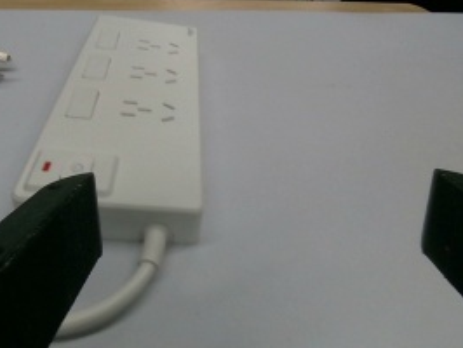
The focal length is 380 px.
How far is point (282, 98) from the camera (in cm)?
31.9
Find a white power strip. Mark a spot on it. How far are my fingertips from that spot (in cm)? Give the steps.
Where the fingertips would meet: at (253, 192), depth ≈ 11.4 cm
White power strip: at (122, 129), depth ≈ 21.2 cm
Ahead = object depth − fingertip depth = 21.2 − 11.4 = 9.8 cm
Right of the fingertips ≈ -6.5 cm
Down from the fingertips ≈ -2.9 cm
Total distance = √(ahead² + right² + down²) = √(9.8² + (-6.5)² + (-2.9)²) = 12.1 cm
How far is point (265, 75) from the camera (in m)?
0.344
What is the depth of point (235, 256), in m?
0.191
